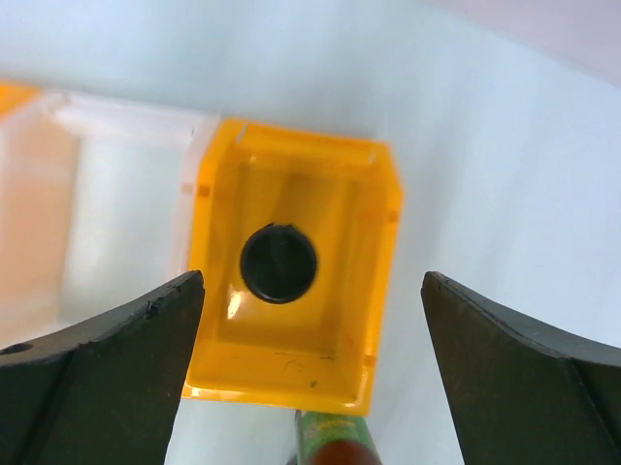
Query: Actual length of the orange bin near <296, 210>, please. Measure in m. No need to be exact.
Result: 0.18 metres
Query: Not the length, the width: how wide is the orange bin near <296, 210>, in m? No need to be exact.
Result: 0.12 metres
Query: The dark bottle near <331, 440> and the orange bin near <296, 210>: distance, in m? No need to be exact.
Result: 0.16 metres
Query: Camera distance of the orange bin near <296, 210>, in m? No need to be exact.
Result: 0.30 metres
